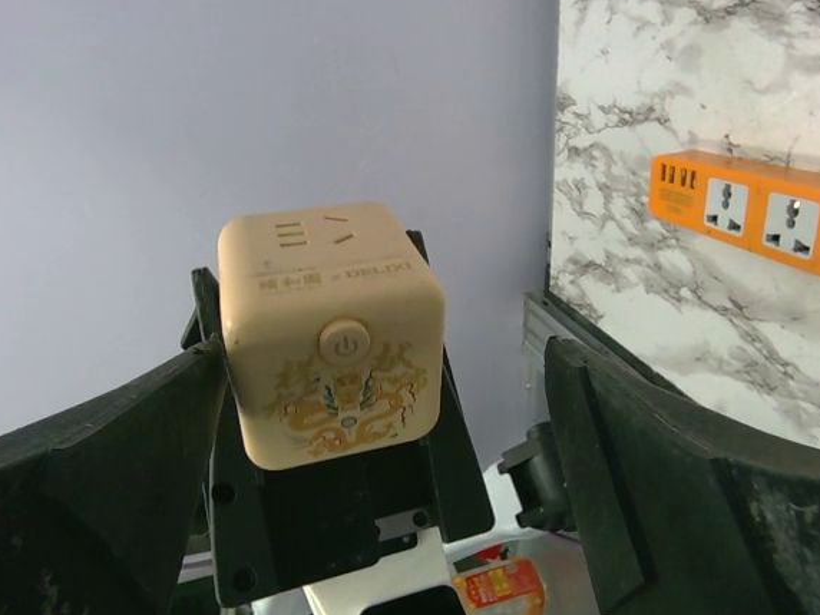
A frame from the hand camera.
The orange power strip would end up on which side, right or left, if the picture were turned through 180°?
left

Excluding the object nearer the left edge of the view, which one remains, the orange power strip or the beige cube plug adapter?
the orange power strip

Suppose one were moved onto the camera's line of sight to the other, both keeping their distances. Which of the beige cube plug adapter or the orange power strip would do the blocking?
the beige cube plug adapter

